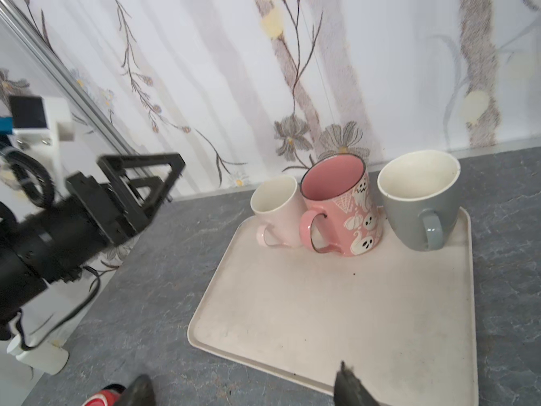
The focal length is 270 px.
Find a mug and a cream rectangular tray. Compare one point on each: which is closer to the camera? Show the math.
Mug: at (419, 177), depth ≈ 33.7 cm
Cream rectangular tray: at (294, 311), depth ≈ 40.0 cm
Compare the depths: 33.7 < 40.0
Closer: mug
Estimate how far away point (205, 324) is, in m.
0.470
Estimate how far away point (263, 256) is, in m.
0.504
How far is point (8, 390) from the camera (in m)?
0.617
